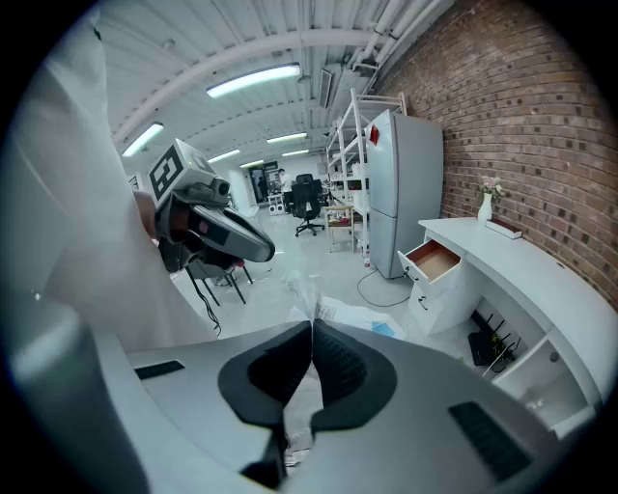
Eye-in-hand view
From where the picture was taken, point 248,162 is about 17.3 ft away.
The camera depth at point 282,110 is 10.2 ft.
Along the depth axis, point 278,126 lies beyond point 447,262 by 10.9 ft.
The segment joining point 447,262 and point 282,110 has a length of 15.7 ft.
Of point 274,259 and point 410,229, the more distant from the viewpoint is point 274,259.
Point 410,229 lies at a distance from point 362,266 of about 2.7 ft.
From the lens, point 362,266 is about 6.2 ft away.
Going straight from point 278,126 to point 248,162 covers 6.5 ft.
